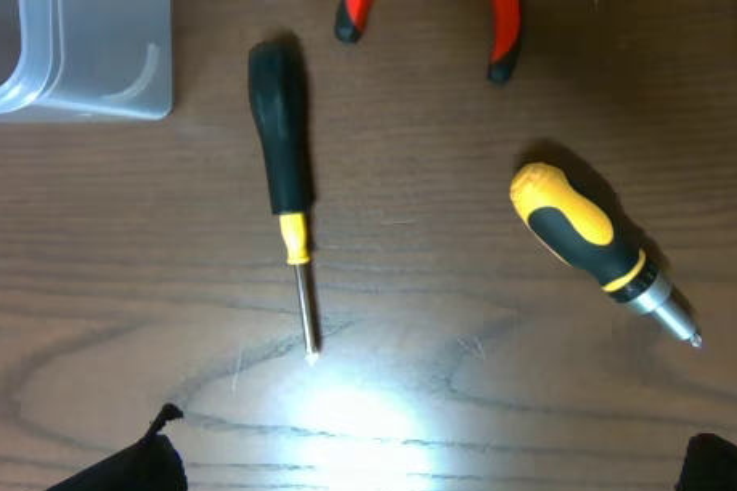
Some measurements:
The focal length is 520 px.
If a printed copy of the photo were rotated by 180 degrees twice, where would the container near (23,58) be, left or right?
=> Left
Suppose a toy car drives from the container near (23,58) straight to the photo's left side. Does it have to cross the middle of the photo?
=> No
